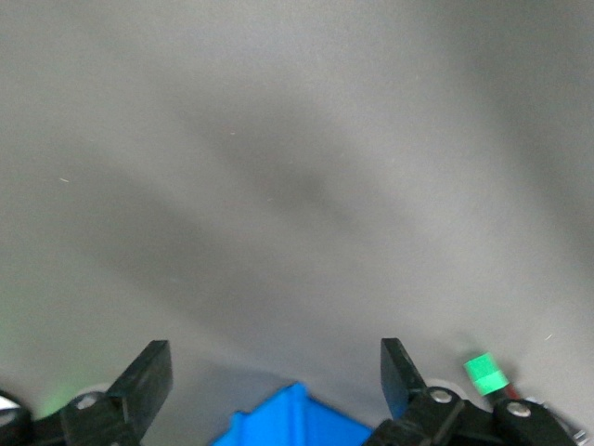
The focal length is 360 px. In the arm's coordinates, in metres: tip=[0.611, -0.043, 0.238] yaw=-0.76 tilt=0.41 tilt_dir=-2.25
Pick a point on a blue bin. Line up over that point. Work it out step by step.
Blue bin: pixel (290, 418)
Spot straight below the gripper: (280, 176)
Error right in the picture ≈ -0.001 m
Error up in the picture ≈ -0.333 m
Picture right, in the arm's axes = (cos(yaw), sin(yaw)) = (cos(-0.76), sin(-0.76)) = (0.725, -0.689)
Picture up, in the arm's axes = (-sin(yaw), cos(yaw)) = (0.689, 0.725)
Move = error right · picture right + error up · picture up = -0.001 · (0.725, -0.689) + (-0.333) · (0.689, 0.725) = (-0.230, -0.241) m
Goal = tip + move = (0.611, -0.043) + (-0.230, -0.241) = (0.381, -0.284) m
Length of the move = √((-0.230)² + (-0.241)²) = 0.333 m
Lined up before the move (within 0.02 m)? 0.333 ≥ 0.02, so no
